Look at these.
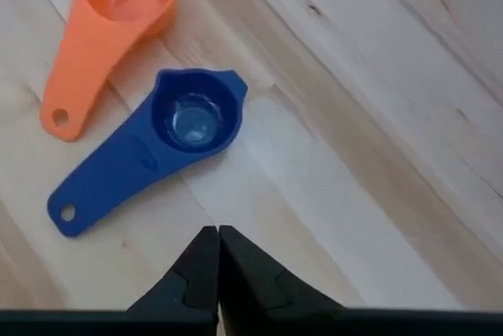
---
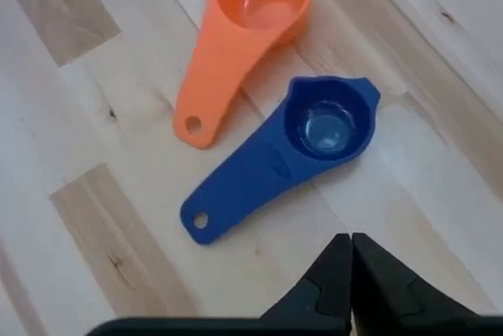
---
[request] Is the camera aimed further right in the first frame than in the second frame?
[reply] yes
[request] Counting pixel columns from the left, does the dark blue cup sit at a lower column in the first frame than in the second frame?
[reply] yes
